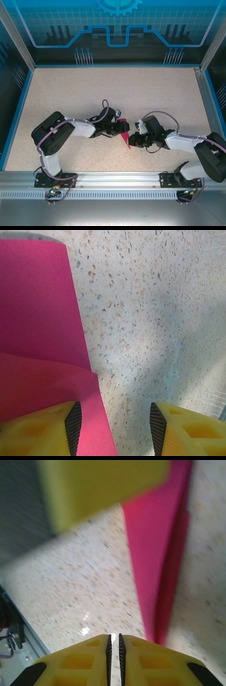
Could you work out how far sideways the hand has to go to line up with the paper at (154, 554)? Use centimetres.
Right by 2.2 cm.

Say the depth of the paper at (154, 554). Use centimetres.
10.3 cm.

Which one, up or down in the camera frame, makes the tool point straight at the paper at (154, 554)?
Up.

